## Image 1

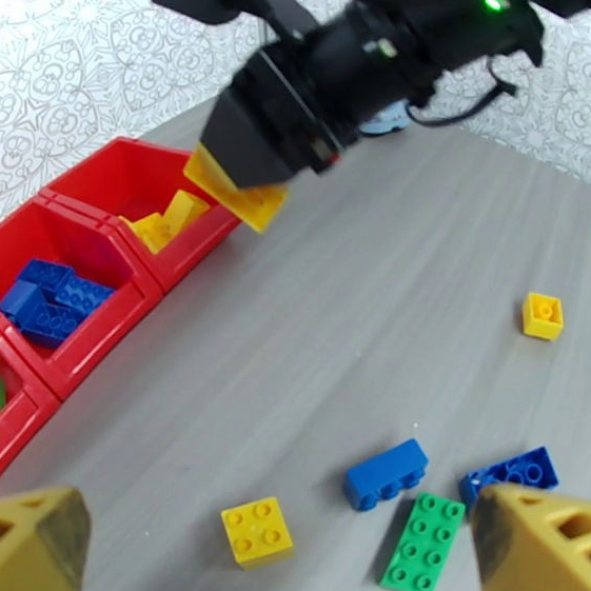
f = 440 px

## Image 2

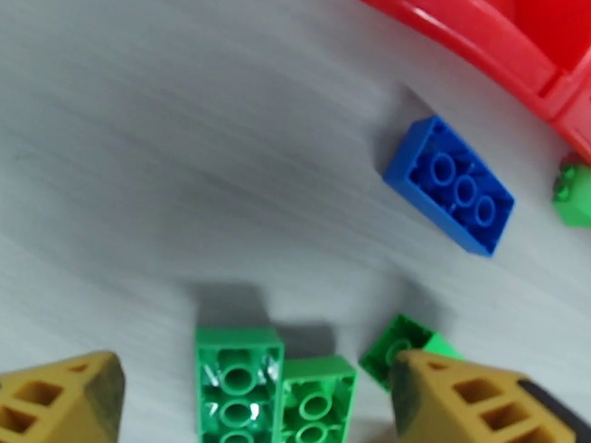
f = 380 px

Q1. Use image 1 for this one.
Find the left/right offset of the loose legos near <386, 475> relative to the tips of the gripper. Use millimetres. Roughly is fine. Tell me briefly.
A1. 65mm right or so.

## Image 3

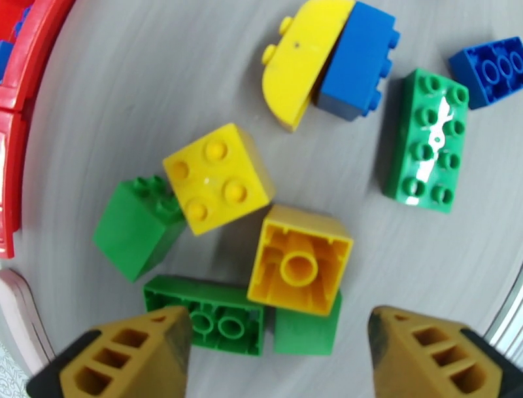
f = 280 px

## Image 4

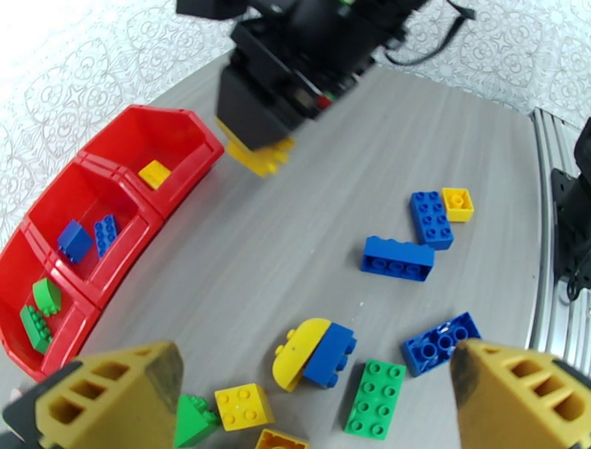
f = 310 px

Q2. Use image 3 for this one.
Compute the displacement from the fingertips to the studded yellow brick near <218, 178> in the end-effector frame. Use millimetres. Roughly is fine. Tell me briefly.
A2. Should be 22mm left, 44mm up and 30mm forward.

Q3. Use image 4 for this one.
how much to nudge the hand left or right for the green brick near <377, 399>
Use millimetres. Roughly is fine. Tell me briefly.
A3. Roughly 48mm right for the green brick near <377, 399>.

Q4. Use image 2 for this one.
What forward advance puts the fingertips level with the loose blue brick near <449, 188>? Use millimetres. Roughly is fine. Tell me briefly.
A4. Around 70mm forward.

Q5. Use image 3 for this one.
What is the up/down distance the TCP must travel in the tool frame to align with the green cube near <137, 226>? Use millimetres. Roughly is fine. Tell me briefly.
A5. You need 20mm up.

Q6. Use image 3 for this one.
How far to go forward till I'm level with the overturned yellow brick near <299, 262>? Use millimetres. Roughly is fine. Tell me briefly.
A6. About 21mm.

